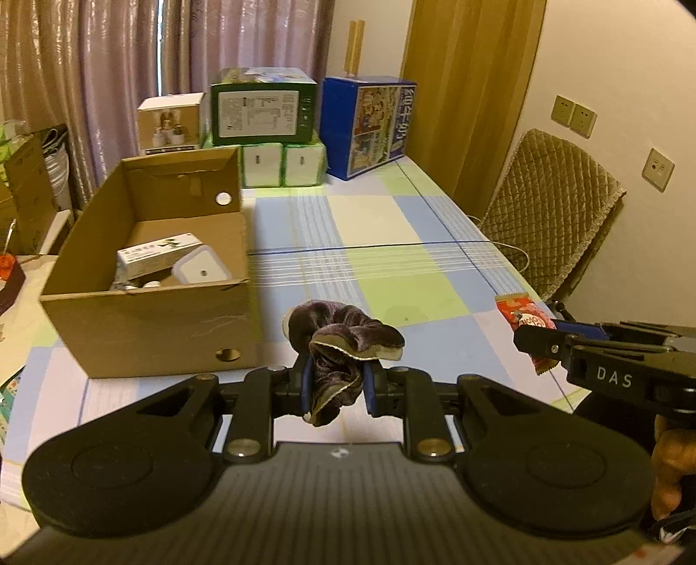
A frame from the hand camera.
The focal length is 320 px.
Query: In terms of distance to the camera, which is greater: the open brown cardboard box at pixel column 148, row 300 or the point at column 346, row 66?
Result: The point at column 346, row 66 is more distant.
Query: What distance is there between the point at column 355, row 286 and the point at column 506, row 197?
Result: ~84.9 cm
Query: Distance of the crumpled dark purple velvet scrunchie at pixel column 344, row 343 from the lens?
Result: I'd estimate 13.6 cm.
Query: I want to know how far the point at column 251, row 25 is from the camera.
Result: That's 115.1 cm.
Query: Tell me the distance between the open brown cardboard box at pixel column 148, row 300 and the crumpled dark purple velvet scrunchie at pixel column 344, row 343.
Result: The distance is about 19.8 cm.
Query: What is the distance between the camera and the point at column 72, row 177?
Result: 124.8 cm.
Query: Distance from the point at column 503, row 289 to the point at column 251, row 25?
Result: Somewhere around 153.0 cm.
